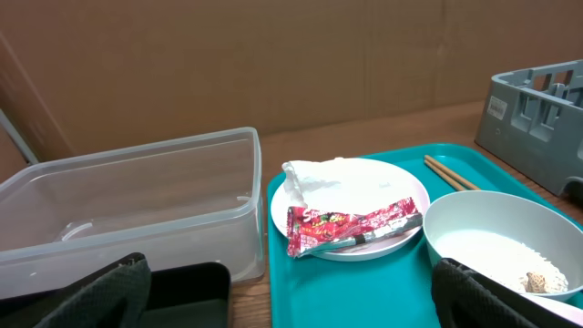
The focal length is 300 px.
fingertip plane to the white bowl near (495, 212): 165 millimetres
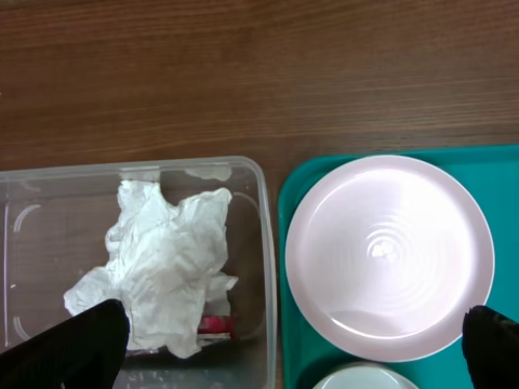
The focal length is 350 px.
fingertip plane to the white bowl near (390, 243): 213 millimetres
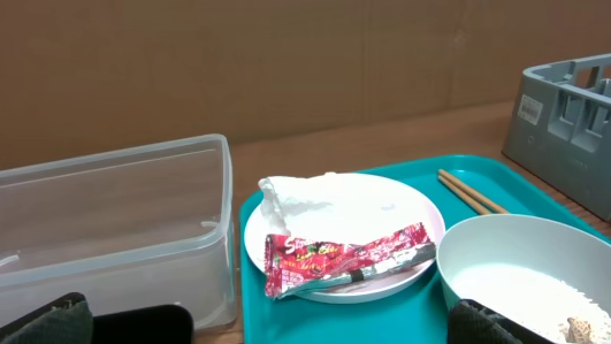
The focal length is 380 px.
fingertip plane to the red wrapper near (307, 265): 164 millimetres
